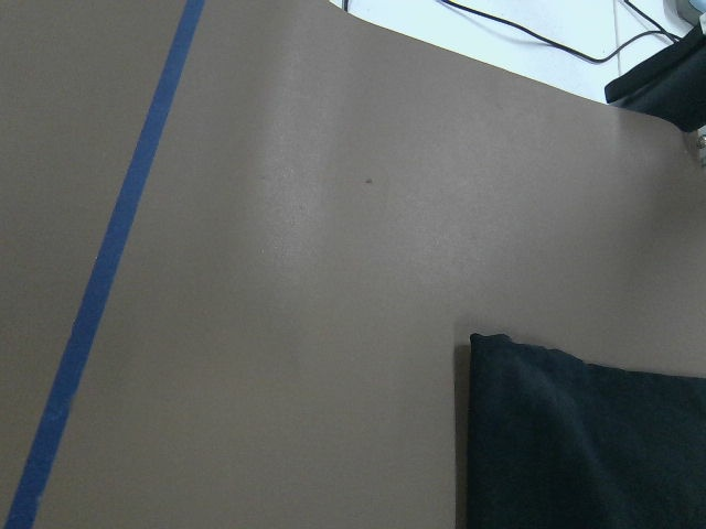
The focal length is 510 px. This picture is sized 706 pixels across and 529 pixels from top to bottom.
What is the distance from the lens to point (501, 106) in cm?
34.8

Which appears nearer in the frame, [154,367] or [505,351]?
[154,367]

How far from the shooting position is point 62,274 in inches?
9.27

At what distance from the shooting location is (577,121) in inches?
14.36

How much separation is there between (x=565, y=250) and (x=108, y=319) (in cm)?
26.4

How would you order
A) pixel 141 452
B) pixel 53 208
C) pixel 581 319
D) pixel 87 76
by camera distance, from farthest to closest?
pixel 581 319
pixel 87 76
pixel 53 208
pixel 141 452

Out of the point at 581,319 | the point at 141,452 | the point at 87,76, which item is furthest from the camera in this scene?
the point at 581,319

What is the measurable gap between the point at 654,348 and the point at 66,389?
329mm

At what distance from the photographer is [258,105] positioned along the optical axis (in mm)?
294

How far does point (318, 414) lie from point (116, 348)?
0.098 m

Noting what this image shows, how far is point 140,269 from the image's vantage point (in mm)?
246

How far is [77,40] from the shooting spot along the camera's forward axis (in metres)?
0.275

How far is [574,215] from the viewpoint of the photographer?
33.6cm

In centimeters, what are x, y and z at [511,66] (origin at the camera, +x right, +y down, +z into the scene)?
(15.8, -20.2, 51.6)

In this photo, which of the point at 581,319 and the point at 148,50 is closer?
the point at 148,50

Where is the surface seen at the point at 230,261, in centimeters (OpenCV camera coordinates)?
(-6.3, -0.3, 26.0)

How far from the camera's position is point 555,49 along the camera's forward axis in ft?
1.782

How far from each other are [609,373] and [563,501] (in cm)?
8.4

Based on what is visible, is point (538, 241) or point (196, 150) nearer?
point (196, 150)

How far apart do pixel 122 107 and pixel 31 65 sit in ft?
0.162

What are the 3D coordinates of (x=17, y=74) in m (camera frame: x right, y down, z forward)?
(-0.171, -0.098, 0.259)

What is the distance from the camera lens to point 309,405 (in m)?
0.249

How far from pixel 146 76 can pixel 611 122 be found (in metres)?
0.316
